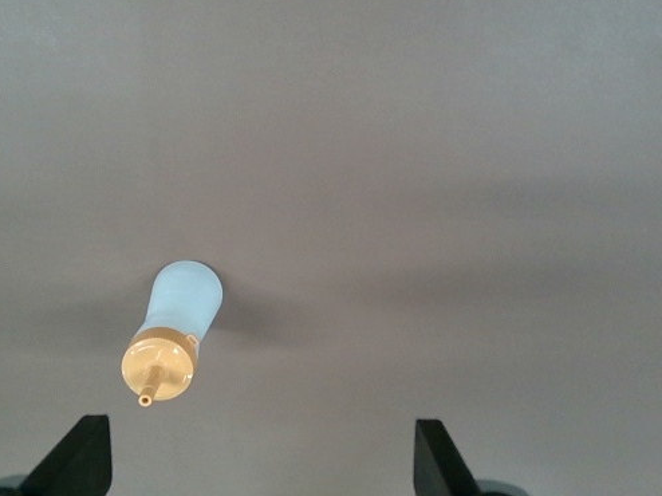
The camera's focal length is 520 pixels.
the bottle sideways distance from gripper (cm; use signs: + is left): 9
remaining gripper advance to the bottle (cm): 21
